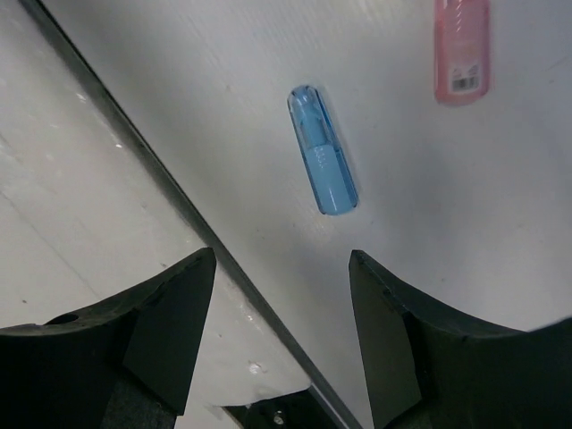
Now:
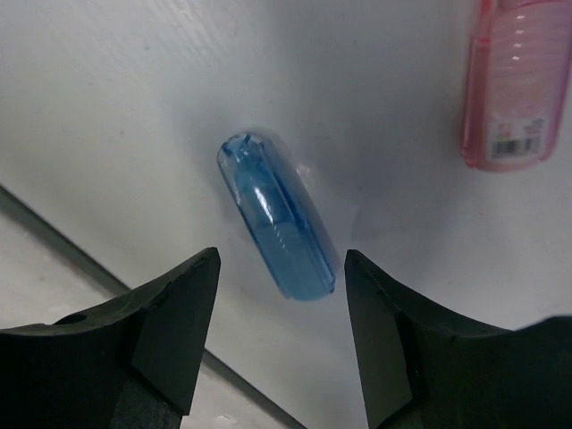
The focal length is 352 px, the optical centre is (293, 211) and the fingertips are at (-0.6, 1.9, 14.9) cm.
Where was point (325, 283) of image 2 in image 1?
[351, 198]
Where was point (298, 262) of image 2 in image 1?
[332, 178]
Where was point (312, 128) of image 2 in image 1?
[346, 82]
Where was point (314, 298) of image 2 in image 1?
[341, 211]
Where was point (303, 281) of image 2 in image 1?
[334, 195]
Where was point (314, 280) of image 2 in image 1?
[342, 194]
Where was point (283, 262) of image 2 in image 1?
[321, 178]
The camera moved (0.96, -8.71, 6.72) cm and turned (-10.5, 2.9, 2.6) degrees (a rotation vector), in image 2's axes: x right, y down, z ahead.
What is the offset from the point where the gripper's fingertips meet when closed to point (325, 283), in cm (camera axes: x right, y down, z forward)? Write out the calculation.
Same point in image 1: (351, 198)
Lens distortion: small
Without the rotation = (351, 198) rotated by (10.5, -2.9, -2.6) degrees = (332, 130)
Parallax in y = 130 - 283 = -153 px
Pixels from centre = 130 - 211 = -81 px
Depth = (focal length * move down - pixels from centre * move ahead) / parallax = (352 * (-8.71) - (-81) * 6.72) / (-153) = (-3065.92 - (-544.32)) / (-153) = -2521.6 / (-153) = 16.5 cm
Right of the camera = (x - centre x) * depth / focal length = (325 - 293) * 16.5 / 352 = 1.5 cm
Down from the camera = (y - centre y) * depth / focal length = (283 - 211) * 16.5 / 352 = 3.4 cm
From the fingertips = (right, down, depth) - fingertips = (1.5, 3.4, 16.5) - (-0.6, 1.9, 14.9) = (2.1, 1.5, 1.6) cm
If I closed now, would that point be between the fingertips? no
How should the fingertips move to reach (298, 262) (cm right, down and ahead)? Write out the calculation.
Same point in image 1: (332, 178)
Lens distortion: small
Without the rotation = (332, 178) rotated by (10.5, -2.9, -2.6) degrees = (312, 110)
Parallax in y = 110 - 262 = -152 px
Pixels from centre = 110 - 211 = -101 px
Depth = (focal length * move down - pixels from centre * move ahead) / parallax = (352 * (-8.71) - (-101) * 6.72) / (-152) = (-3065.92 - (-678.72)) / (-152) = -2387.2 / (-152) = 15.7 cm
Right of the camera = (x - centre x) * depth / focal length = (298 - 293) * 15.7 / 352 = 0.2 cm
Down from the camera = (y - centre y) * depth / focal length = (262 - 211) * 15.7 / 352 = 2.3 cm
From the fingertips = (right, down, depth) - fingertips = (0.2, 2.3, 15.7) - (-0.6, 1.9, 14.9) = (0.8, 0.4, 0.8) cm
If I closed now, would that point be between the fingertips? yes
